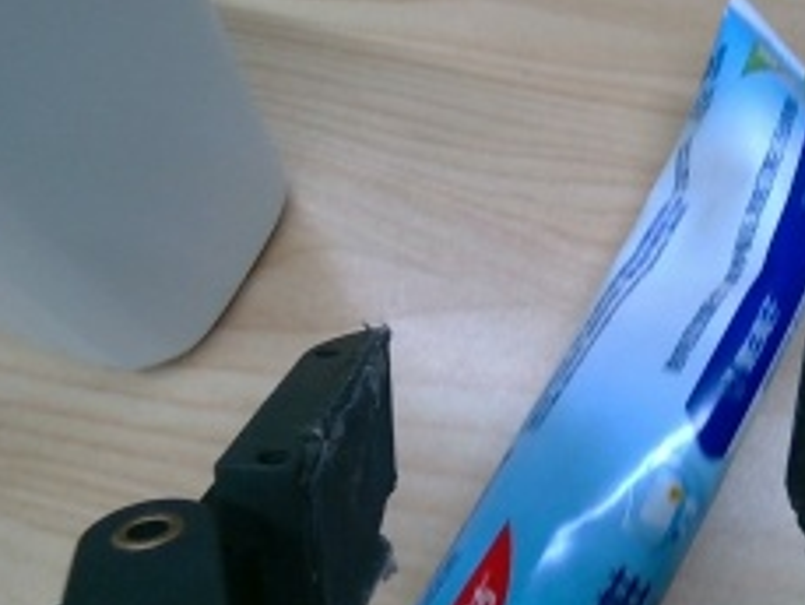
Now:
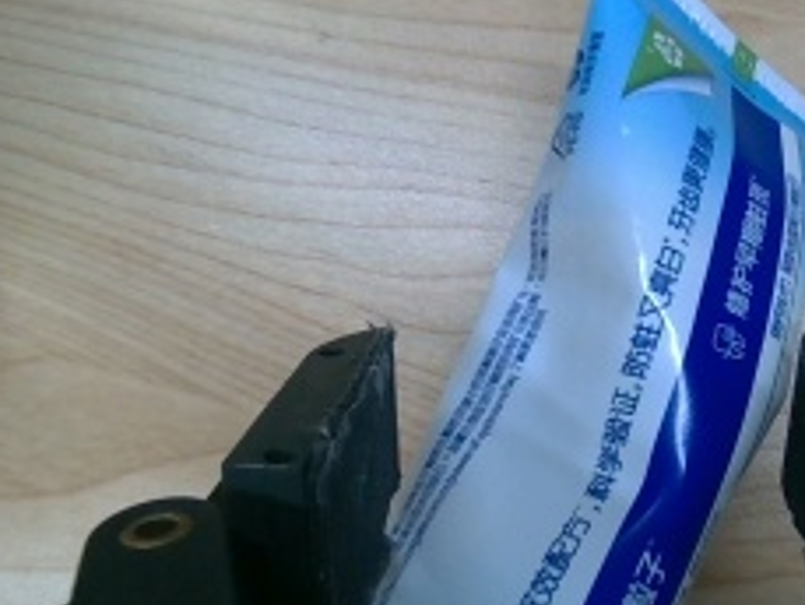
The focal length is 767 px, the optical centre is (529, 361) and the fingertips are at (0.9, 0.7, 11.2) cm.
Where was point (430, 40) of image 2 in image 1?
[597, 78]
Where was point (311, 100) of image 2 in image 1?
[514, 107]
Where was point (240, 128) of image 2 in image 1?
[467, 121]
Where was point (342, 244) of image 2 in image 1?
[535, 190]
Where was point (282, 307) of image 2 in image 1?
[494, 225]
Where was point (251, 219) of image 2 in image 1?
[473, 173]
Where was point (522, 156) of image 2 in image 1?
[656, 146]
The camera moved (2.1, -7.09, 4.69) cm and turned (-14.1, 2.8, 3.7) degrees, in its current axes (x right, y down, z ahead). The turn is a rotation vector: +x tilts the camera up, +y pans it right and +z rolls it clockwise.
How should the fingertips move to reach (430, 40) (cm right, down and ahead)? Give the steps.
Same point in image 1: (597, 78)
Lens distortion: small
Without the rotation = (597, 78) rotated by (14.1, -2.8, -3.7) degrees = (538, -165)
Shift in y = -165 − 40 = -205 px
Pixels from centre = -165 − 361 = -526 px
Depth = (focal length × move down − pixels from centre × move ahead) ÷ shift = (767 × (-7.09) − (-526) × 4.69) ÷ (-205) = (-5438.03 − (-2466.94)) ÷ (-205) = -2971.09 ÷ (-205) = 14.5 cm
Right of the camera = (x − centre x) × depth ÷ focal length = (430 − 529) × 14.5 ÷ 767 = -1.9 cm
Down from the camera = (y − centre y) × depth ÷ focal length = (40 − 361) × 14.5 ÷ 767 = -6.1 cm
Offset = (right, down, depth) − fingertips = (-1.9, -6.1, 14.5) − (0.9, 0.7, 11.2) = (-2.8, -6.8, 3.3) cm
Is that point where the fingertips would close? no
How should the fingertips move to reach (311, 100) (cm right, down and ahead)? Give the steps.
Same point in image 1: (514, 107)
Lens distortion: small
Without the rotation = (514, 107) rotated by (14.1, -2.8, -3.7) degrees = (447, -124)
Shift in y = -124 − 100 = -224 px
Pixels from centre = -124 − 361 = -485 px
Depth = (focal length × move down − pixels from centre × move ahead) ÷ shift = (767 × (-7.09) − (-485) × 4.69) ÷ (-224) = (-5438.03 − (-2274.65)) ÷ (-224) = -3163.38 ÷ (-224) = 14.1 cm
Right of the camera = (x − centre x) × depth ÷ focal length = (311 − 529) × 14.1 ÷ 767 = -4.0 cm
Down from the camera = (y − centre y) × depth ÷ focal length = (100 − 361) × 14.1 ÷ 767 = -4.8 cm
Offset = (right, down, depth) − fingertips = (-4.0, -4.8, 14.1) − (0.9, 0.7, 11.2) = (-4.9, -5.5, 2.9) cm
Is that point where the fingertips would close? no
